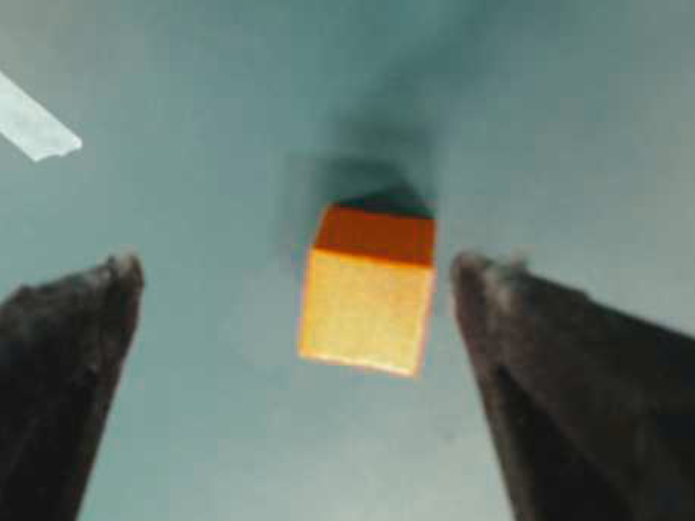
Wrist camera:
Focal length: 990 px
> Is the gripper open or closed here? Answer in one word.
Open
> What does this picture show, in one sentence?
It is a close-up view of an orange block resting on a smooth blue-grey surface, with a dark gripper finger on either side and a pale strip near the upper left.
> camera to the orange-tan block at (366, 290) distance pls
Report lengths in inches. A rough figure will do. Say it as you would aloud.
Seven inches.
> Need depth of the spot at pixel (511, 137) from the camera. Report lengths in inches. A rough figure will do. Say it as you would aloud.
Seven inches.
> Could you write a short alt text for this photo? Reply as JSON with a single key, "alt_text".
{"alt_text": "An orange block on a blue-grey surface between two dark gripper fingers, with a strip of white material at the left edge."}
